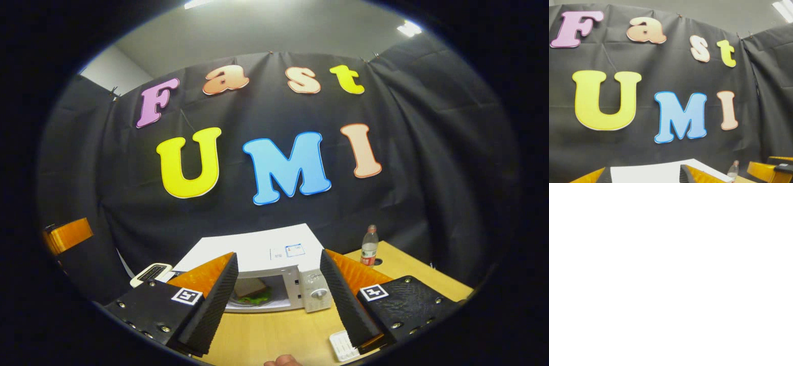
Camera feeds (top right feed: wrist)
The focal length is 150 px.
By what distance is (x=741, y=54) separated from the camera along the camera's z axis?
4.137ft

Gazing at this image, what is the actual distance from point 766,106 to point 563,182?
149.7cm

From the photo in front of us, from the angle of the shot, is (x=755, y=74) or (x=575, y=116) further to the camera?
(x=755, y=74)

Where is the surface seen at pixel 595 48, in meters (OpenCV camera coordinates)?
(-0.390, -0.277, 0.670)

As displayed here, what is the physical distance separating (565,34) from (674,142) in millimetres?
930

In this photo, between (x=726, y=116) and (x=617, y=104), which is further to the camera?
(x=726, y=116)

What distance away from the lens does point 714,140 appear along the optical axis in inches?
34.41

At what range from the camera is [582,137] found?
1.698 ft

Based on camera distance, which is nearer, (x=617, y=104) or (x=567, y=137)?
(x=567, y=137)

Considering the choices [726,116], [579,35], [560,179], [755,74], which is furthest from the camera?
[755,74]

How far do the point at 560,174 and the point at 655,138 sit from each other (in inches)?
20.53

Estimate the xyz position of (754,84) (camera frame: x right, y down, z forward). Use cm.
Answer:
(77.0, -9.0, 116.4)

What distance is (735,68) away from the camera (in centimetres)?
116.7

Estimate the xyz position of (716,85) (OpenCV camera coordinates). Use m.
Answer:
(0.330, -0.051, 0.999)

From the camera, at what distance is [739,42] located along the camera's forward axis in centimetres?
131.2

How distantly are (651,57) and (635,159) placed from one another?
2.092ft

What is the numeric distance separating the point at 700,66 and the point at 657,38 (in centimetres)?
35.1

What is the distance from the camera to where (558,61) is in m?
0.55

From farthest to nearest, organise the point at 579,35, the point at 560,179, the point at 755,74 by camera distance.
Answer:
the point at 755,74, the point at 579,35, the point at 560,179

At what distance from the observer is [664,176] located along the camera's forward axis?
0.45 metres

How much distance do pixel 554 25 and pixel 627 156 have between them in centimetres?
95.4

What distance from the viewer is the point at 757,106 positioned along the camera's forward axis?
43.45 inches

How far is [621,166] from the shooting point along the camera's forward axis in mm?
569
